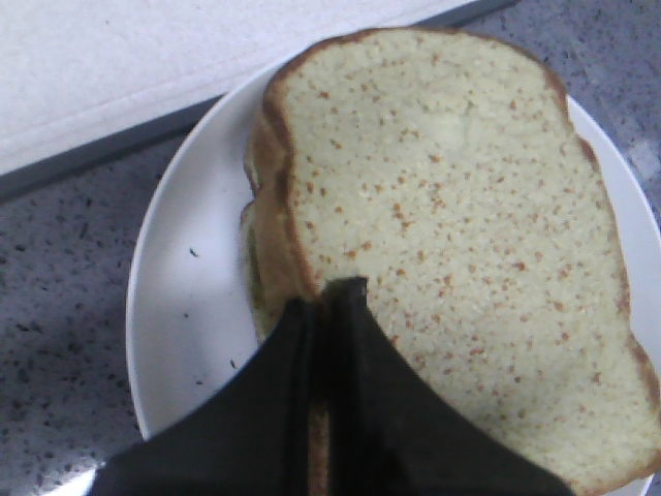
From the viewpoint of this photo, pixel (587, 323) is 13.3 centimeters away.
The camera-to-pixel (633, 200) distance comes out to 18.8 centimeters.
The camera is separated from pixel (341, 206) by 12.9 centimeters.
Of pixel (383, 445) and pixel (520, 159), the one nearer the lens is pixel (383, 445).
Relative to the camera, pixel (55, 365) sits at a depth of 14.3 centimeters.
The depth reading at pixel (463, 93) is 13.7 centimeters.
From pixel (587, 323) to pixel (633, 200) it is 7.9 centimeters.
